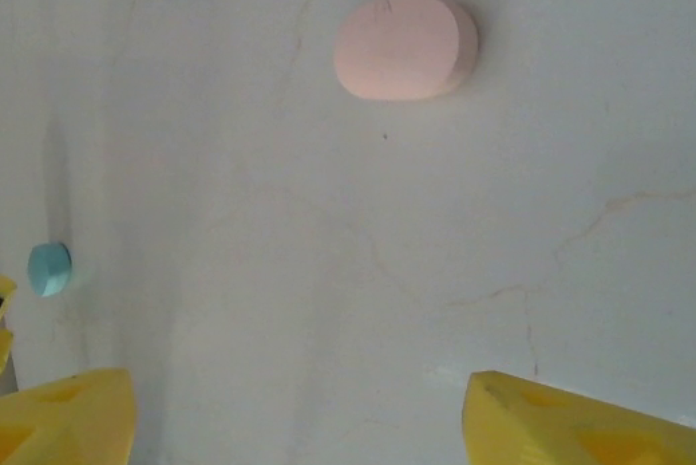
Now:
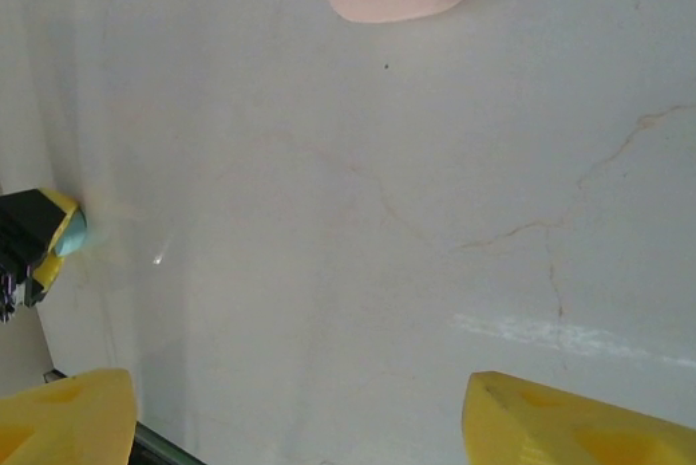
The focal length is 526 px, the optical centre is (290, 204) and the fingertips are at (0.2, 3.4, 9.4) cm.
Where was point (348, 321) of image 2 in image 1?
[334, 370]
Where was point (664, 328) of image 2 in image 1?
[629, 389]
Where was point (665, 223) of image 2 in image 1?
[631, 295]
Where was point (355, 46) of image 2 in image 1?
[357, 116]
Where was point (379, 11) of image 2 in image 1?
[384, 91]
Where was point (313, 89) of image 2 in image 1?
[315, 150]
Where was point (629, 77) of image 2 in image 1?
[600, 165]
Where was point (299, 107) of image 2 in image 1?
[299, 166]
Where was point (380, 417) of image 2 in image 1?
[361, 464]
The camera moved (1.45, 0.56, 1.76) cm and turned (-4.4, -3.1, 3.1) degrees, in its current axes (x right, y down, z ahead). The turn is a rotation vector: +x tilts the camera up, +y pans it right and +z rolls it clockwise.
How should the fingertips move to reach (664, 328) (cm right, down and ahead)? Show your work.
In image 1: (629, 389)
Lens distortion: small
Corrected for the turn = (629, 389) rotated by (4.4, 3.1, -3.1) degrees = (671, 331)
Parallax in x = 671 - 664 = 7 px, too small to triangulate
Depth by eye ~ 17.5 cm
Right of the camera ~ 12.6 cm
Down from the camera ~ 4.2 cm
From the fingertips = (right, down, depth) - fingertips = (12.6, 4.2, 17.5) - (0.2, 3.4, 9.4) = (12.4, 0.8, 8.1) cm
Would the fingertips close on that exact spot? no
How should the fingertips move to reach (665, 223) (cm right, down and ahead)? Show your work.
In image 1: (631, 295)
Lens distortion: small, but the point shifts too little to triangulate reliably
Depth by eye ~ 16.7 cm
Right of the camera ~ 12.1 cm
Down from the camera ~ 0.6 cm
From the fingertips = (right, down, depth) - fingertips = (12.1, 0.6, 16.7) - (0.2, 3.4, 9.4) = (11.9, -2.8, 7.3) cm
Would the fingertips close on that exact spot? no
